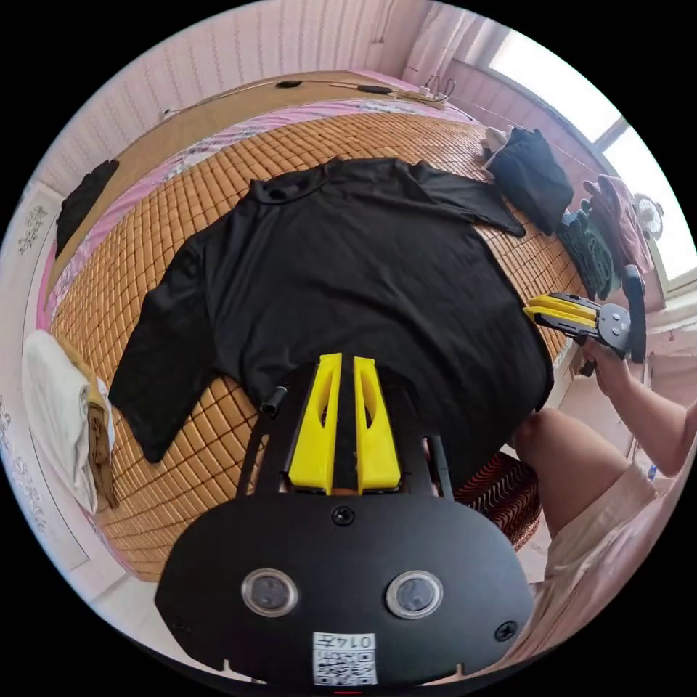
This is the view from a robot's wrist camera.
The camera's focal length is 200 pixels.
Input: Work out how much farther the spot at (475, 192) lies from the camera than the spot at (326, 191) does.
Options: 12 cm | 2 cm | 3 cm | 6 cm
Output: 6 cm
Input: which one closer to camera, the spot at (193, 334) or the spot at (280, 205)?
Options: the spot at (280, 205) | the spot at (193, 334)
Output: the spot at (193, 334)
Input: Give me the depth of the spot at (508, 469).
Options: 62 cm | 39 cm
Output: 39 cm
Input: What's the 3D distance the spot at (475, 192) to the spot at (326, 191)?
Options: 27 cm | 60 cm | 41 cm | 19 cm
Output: 41 cm
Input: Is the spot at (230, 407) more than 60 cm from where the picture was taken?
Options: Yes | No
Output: No
